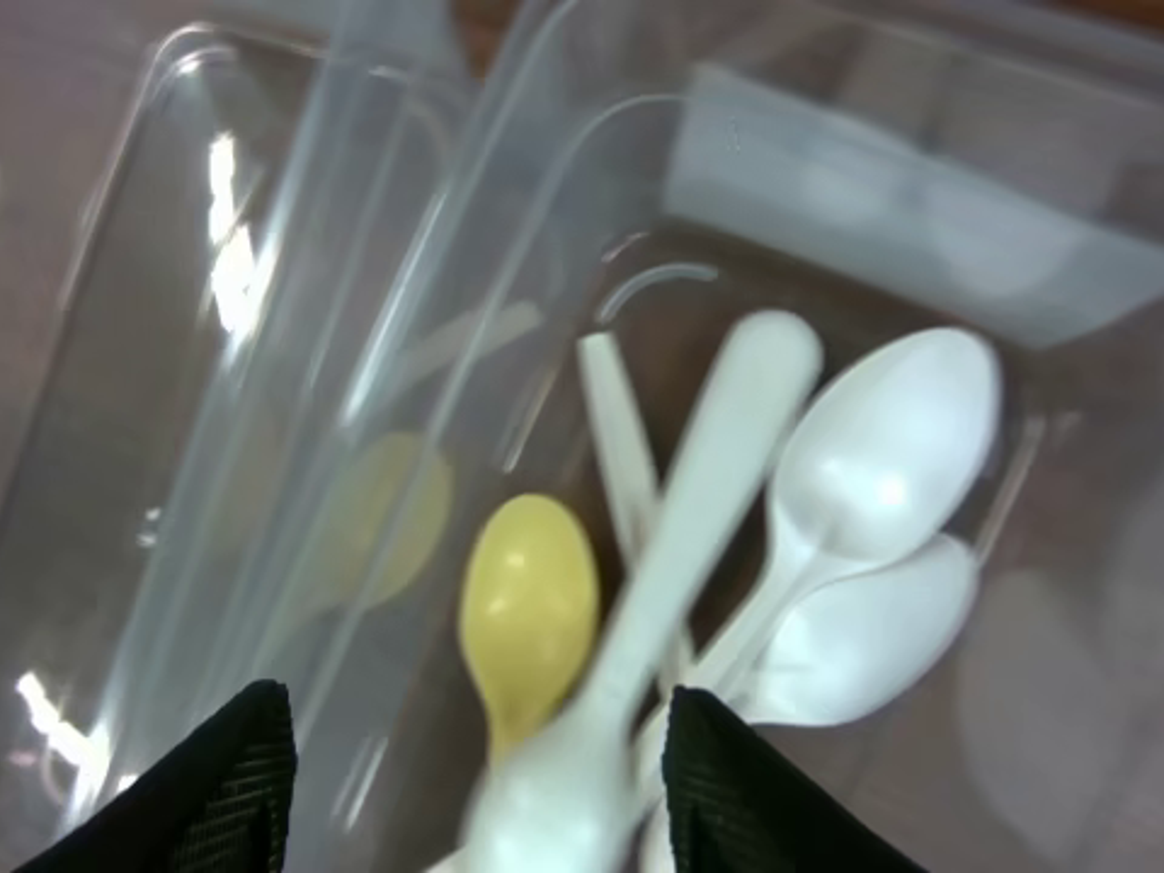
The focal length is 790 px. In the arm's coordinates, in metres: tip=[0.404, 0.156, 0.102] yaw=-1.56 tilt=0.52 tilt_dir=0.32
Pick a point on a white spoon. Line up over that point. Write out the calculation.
White spoon: pixel (551, 820)
Spot straight below the gripper: (549, 603)
Error right in the image ≈ 0.001 m
Error up in the image ≈ -0.051 m
Image right, in the arm's axes = (cos(yaw), sin(yaw)) = (cos(-1.56), sin(-1.56)) = (0.011, -1.000)
Image up, in the arm's axes = (-sin(yaw), cos(yaw)) = (1.000, 0.011)
Move = error right × image right + error up × image up = 0.001 × (0.011, -1.000) + (-0.051) × (1.000, 0.011) = (-0.051, -0.002) m
Goal = tip + move = (0.404, 0.156) + (-0.051, -0.002) = (0.353, 0.154) m
Distance to move = √((-0.051)² + (-0.002)²) = 0.051 m
Lined up already (within 0.02 m)? 0.051 ≥ 0.02, so no
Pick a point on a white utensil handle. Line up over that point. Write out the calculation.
White utensil handle: pixel (762, 377)
Spot straight below the gripper: (549, 603)
Error right in the image ≈ 0.052 m
Error up in the image ≈ 0.054 m
Image right, in the arm's axes = (cos(yaw), sin(yaw)) = (cos(-1.56), sin(-1.56)) = (0.011, -1.000)
Image up, in the arm's axes = (-sin(yaw), cos(yaw)) = (1.000, 0.011)
Move = error right × image right + error up × image up = 0.052 × (0.011, -1.000) + 0.054 × (1.000, 0.011) = (0.055, -0.051) m
Goal = tip + move = (0.404, 0.156) + (0.055, -0.051) = (0.459, 0.105) m
Distance to move = √(0.055² + (-0.051)²) = 0.075 m
Lined up already (within 0.02 m)? 0.075 ≥ 0.02, so no
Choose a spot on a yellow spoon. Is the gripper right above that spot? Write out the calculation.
Yellow spoon: pixel (529, 583)
Spot straight below the gripper: (549, 603)
Error right in the image ≈ -0.005 m
Error up in the image ≈ 0.004 m
Image right, in the arm's axes = (cos(yaw), sin(yaw)) = (cos(-1.56), sin(-1.56)) = (0.011, -1.000)
Image up, in the arm's axes = (-sin(yaw), cos(yaw)) = (1.000, 0.011)
Move = error right × image right + error up × image up = -0.005 × (0.011, -1.000) + 0.004 × (1.000, 0.011) = (0.004, 0.005) m
Goal = tip + move = (0.404, 0.156) + (0.004, 0.005) = (0.408, 0.161) m
Distance to move = √(0.004² + 0.005²) = 0.006 m
Lined up (within 0.02 m)? 0.006 < 0.02, so yes
